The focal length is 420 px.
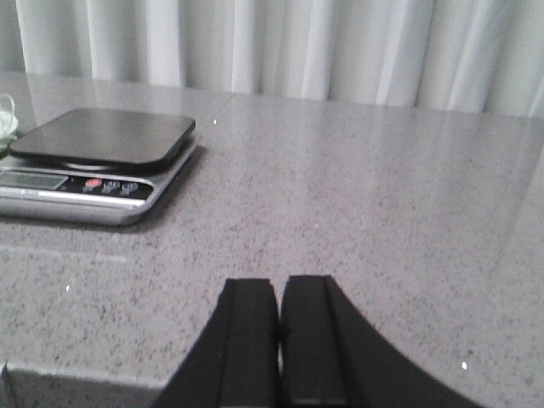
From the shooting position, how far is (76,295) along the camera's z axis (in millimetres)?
247

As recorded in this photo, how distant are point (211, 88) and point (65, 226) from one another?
0.530 m

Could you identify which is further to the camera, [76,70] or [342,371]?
[76,70]

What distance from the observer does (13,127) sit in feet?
1.454

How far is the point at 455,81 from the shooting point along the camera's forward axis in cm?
72.9

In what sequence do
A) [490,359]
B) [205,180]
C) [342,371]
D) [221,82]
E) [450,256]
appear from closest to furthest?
[342,371]
[490,359]
[450,256]
[205,180]
[221,82]

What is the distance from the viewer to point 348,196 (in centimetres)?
39.6

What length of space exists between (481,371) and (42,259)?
0.268 meters

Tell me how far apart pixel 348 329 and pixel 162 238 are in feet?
0.799

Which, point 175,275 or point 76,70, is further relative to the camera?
point 76,70

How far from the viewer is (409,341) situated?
23.1 centimetres

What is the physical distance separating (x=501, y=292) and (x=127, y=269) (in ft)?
0.802

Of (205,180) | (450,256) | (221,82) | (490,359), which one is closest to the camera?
(490,359)

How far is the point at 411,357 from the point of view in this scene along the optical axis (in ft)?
0.725

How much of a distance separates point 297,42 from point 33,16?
477mm

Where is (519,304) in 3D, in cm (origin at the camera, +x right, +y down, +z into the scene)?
(15.8, 7.0, 26.6)

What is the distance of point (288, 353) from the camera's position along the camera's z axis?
8.1 centimetres

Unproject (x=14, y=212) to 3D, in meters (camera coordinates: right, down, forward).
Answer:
(-0.188, 0.014, 0.312)

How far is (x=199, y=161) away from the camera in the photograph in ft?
1.479

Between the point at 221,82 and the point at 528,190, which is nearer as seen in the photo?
the point at 528,190

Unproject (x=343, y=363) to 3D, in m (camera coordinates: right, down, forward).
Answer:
(0.013, 0.031, 0.076)

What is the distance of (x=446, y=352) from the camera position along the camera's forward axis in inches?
8.88

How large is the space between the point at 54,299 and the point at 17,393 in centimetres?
5.4
